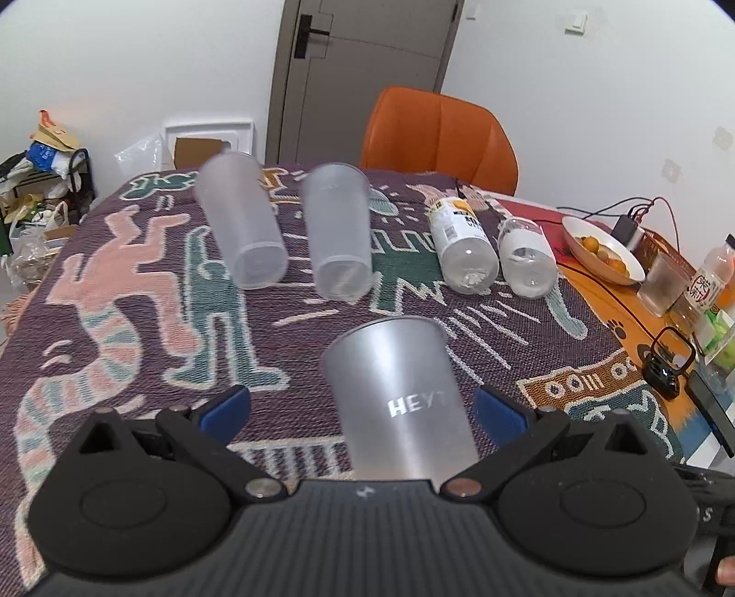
Identify the one closer to the camera: point [295, 580] or point [448, 391].
(1) point [448, 391] (2) point [295, 580]
-> (2)
Identify the one closer to the camera: point [270, 253] or point [325, 22].
(1) point [325, 22] (2) point [270, 253]
-> (2)
Identify the one closer to the camera: point [432, 56] or point [135, 303].
(1) point [432, 56] (2) point [135, 303]
-> (2)
Looking at this photo, what's the depth of point [319, 393]?
(1) 9cm (2) 14cm (3) 5cm (4) 24cm
-> (4)
Please estimate how far point [270, 253] lies from point [325, 22].
(1) 152cm (2) 76cm
-> (1)
how far between point [448, 391] and point [295, 580]
(1) 8cm (2) 14cm
-> (2)
Now find how far point [432, 56] is from point [135, 303].
(1) 320cm (2) 98cm (3) 177cm
-> (3)
